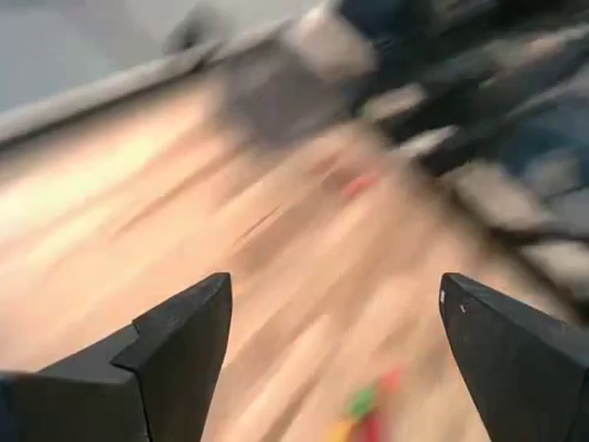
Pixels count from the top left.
Is it more than 40 in from the camera to point 382,394?

No.

Need the closer of point 511,415 and point 176,147 to the camera.

Point 511,415.

Identify the one closer to the camera: point 479,21 or point 57,194.

Point 479,21.

Which is closer to where the photo was taken from, point 150,91 or point 384,76?

Point 384,76.

